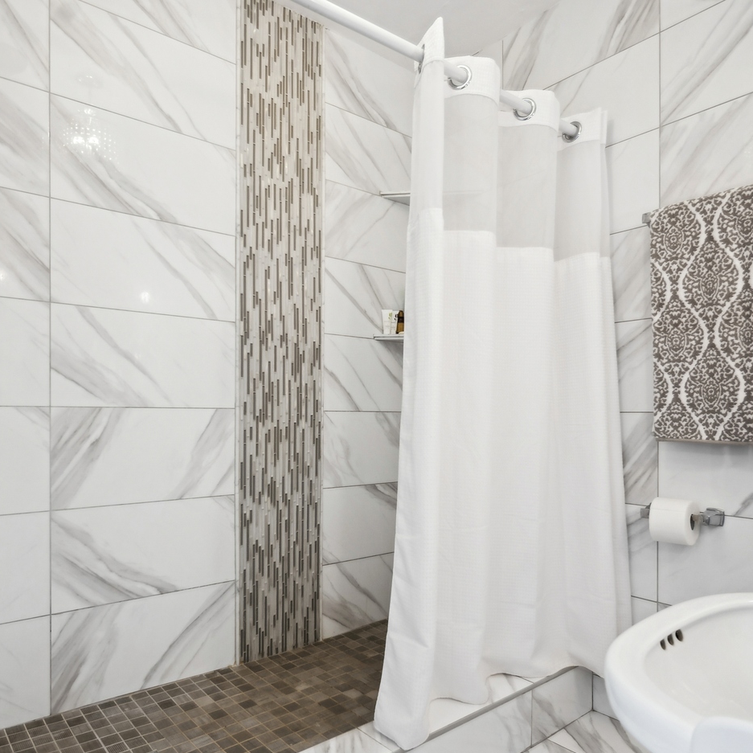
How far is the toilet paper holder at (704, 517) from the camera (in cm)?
170.3
